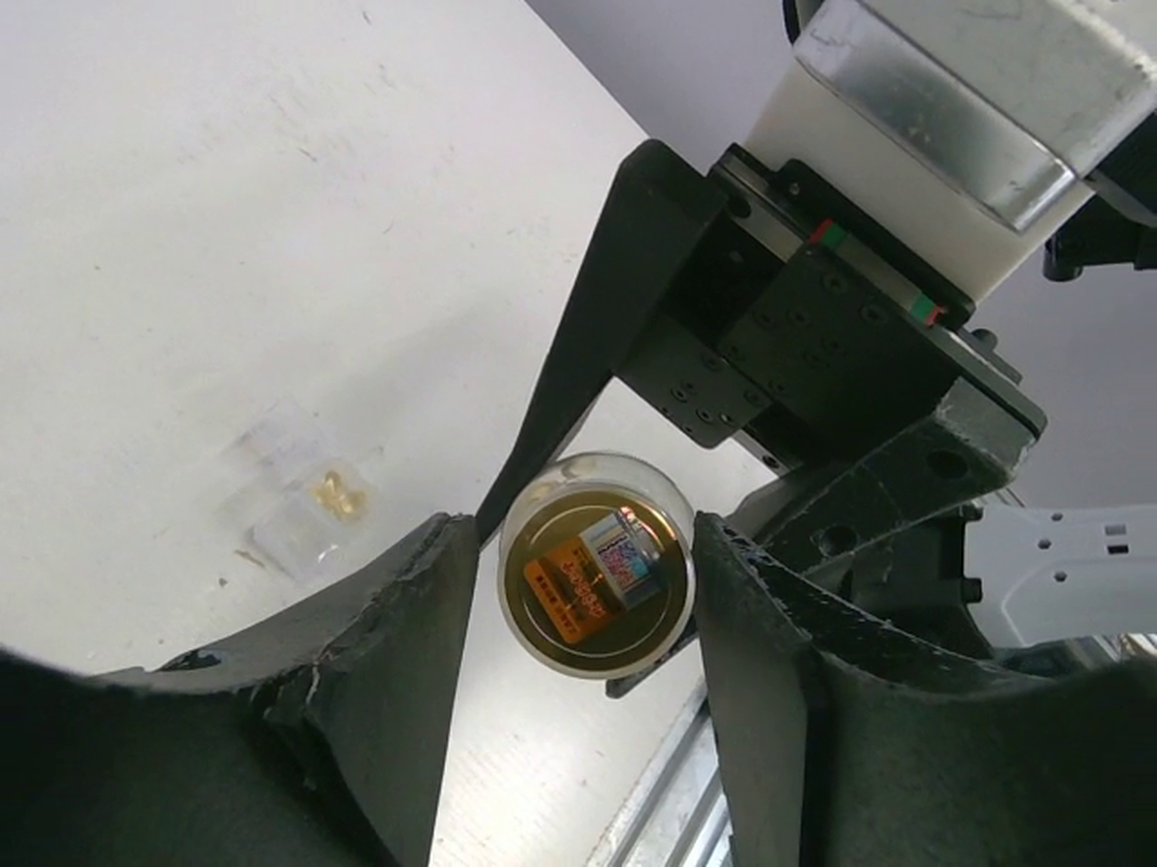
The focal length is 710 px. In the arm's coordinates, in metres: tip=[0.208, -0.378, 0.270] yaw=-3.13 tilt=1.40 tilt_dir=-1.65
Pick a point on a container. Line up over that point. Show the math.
Container: pixel (597, 569)
Spot straight below the gripper: (579, 526)
Offset right in the image ≈ 0.002 m
Offset up in the image ≈ -0.011 m
Image right, in the arm's axes = (cos(yaw), sin(yaw)) = (cos(-3.13), sin(-3.13)) = (-1.000, -0.012)
Image up, in the arm's axes = (-sin(yaw), cos(yaw)) = (0.012, -1.000)
Move = offset right × image right + offset up × image up = 0.002 × (-1.000, -0.012) + (-0.011) × (0.012, -1.000) = (-0.002, 0.011) m
Goal = tip + move = (0.208, -0.378) + (-0.002, 0.011) = (0.206, -0.367) m
Distance to move = √((-0.002)² + 0.011²) = 0.011 m
Lined up before moving (within 0.02 m)? 0.011 < 0.02, so yes
